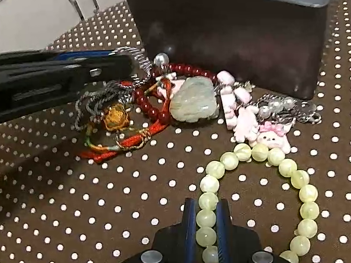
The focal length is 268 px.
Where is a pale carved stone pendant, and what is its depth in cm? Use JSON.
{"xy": [194, 106], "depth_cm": 15.7}
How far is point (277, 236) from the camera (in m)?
0.118
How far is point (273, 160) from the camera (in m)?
0.140
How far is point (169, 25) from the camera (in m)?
0.173
